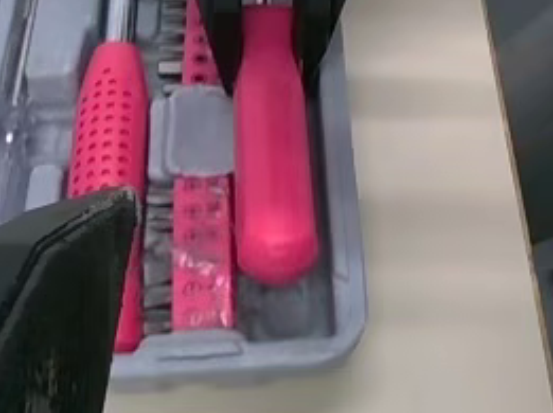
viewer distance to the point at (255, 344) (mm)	209
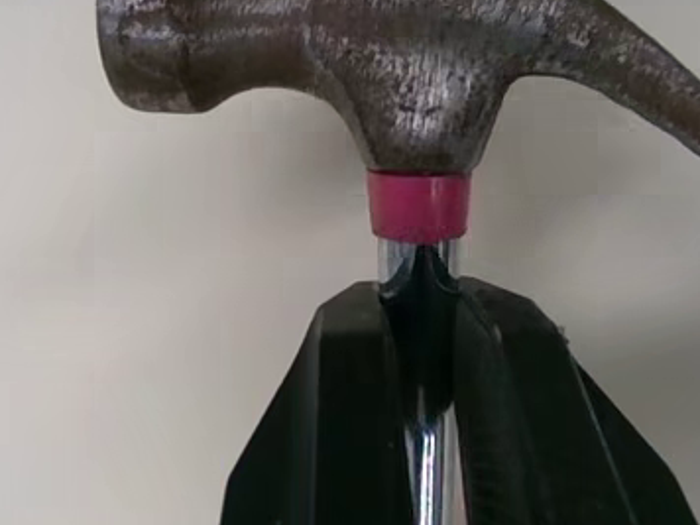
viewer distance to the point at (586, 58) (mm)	81
